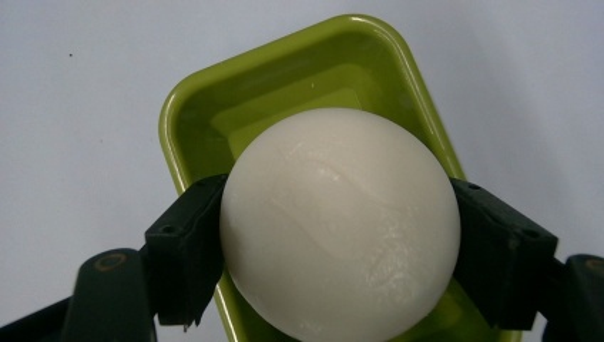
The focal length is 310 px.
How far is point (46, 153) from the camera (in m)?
0.147
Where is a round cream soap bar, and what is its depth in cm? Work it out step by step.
Position in the image: (341, 214)
Endpoints: (221, 225), (459, 225)
Span in the image = 459 − 221 = 238 px
Actual span ≈ 5.9 cm
Distance = focal length × actual span ÷ span in the image = 310 × 5.9 ÷ 238 = 7.7 cm
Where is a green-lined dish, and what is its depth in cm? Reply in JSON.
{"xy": [341, 64], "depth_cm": 12.1}
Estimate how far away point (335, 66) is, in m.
0.121
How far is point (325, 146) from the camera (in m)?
0.074
